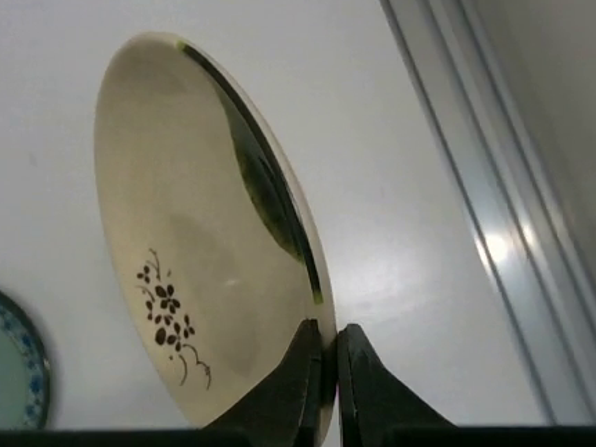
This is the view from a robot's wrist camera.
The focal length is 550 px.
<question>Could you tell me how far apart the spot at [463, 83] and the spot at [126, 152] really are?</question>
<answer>11.1 inches.</answer>
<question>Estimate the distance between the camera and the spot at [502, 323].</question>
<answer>14.3 inches.</answer>
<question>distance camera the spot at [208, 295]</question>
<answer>8.4 inches.</answer>
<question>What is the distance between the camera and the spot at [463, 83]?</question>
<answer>16.0 inches.</answer>
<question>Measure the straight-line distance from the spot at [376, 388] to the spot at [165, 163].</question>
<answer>5.4 inches.</answer>
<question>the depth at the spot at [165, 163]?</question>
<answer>8.1 inches.</answer>
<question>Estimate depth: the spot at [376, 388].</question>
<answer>3.7 inches.</answer>
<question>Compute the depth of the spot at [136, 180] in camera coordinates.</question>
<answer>8.6 inches.</answer>
